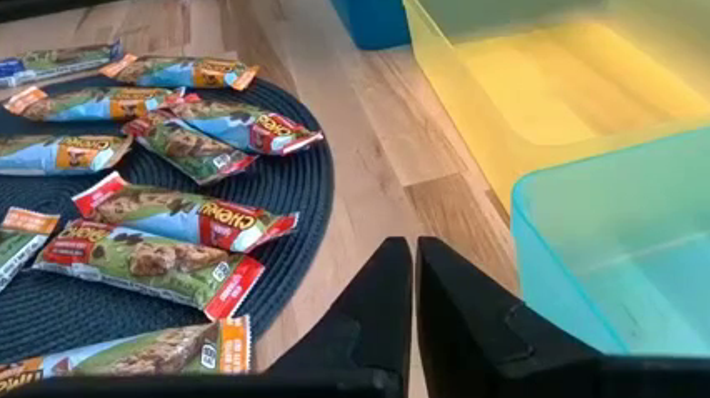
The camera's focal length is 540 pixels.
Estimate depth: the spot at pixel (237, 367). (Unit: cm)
approximately 24.5 cm

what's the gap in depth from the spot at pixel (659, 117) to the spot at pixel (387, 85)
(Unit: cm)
approximately 7.2 cm

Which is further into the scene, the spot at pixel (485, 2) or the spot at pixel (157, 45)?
the spot at pixel (157, 45)

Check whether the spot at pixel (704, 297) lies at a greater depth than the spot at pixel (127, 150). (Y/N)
N

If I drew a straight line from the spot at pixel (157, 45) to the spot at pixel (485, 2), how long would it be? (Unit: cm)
approximately 32.8 cm

